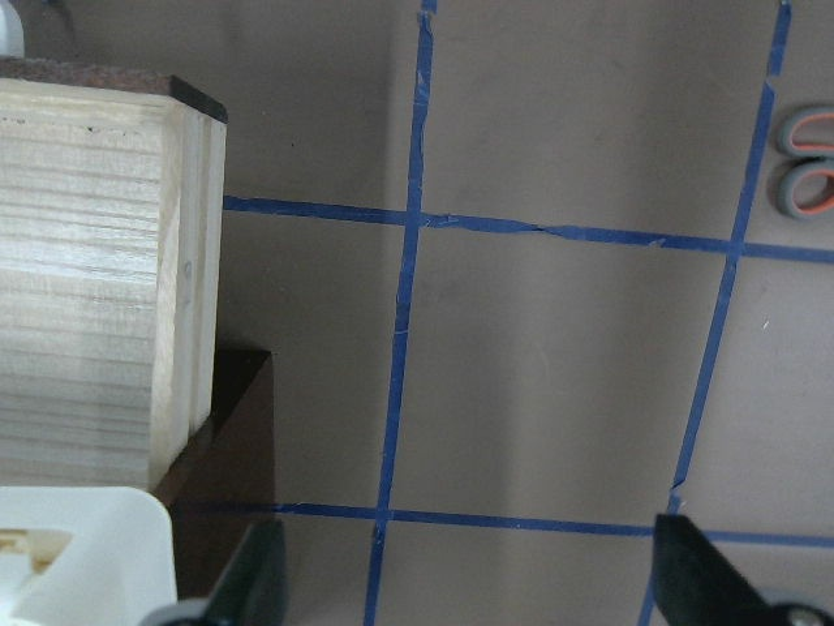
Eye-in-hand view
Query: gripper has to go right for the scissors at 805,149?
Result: Yes.
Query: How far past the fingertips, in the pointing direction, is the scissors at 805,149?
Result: Around 276 millimetres.
